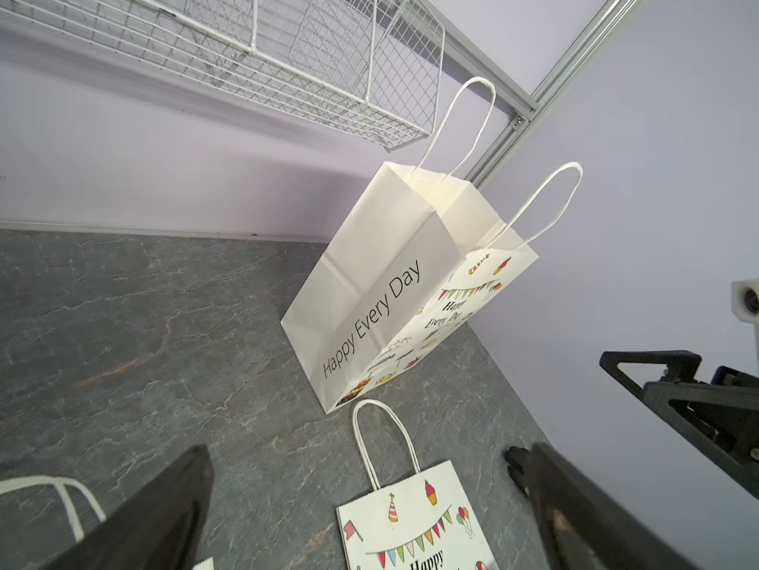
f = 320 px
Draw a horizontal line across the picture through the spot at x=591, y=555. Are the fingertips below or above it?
Above.
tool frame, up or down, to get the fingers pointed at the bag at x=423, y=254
Down.
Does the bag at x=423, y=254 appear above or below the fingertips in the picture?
Above.
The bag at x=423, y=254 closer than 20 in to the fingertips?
Yes.
